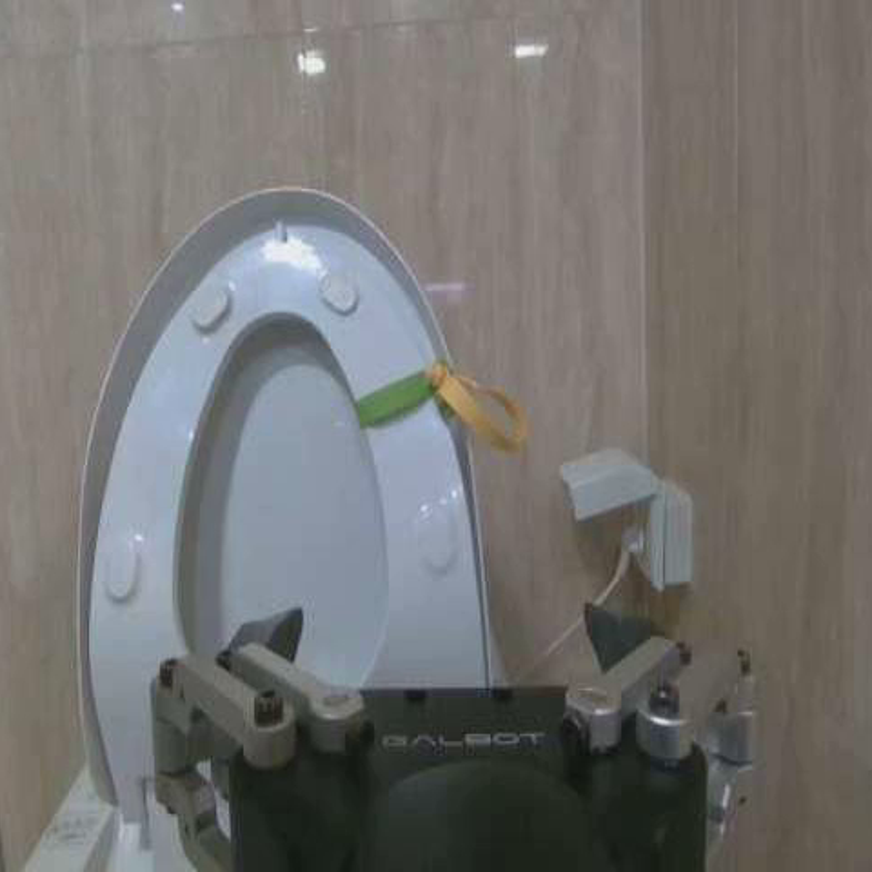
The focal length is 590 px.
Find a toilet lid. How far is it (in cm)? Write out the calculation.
Position in the image: (242, 500)
Edges: (81, 518), (471, 476)
Span in pixels = sqrt((471 - 81)**2 + (518 - 476)**2) = 392 px
Physical span ~ 37.2 cm
Distance = focal length * physical span / span in pixels = 590 * 37.2 / 392 = 56.0 cm
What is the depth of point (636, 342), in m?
0.90
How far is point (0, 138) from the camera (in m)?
0.84
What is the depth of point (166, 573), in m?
0.55
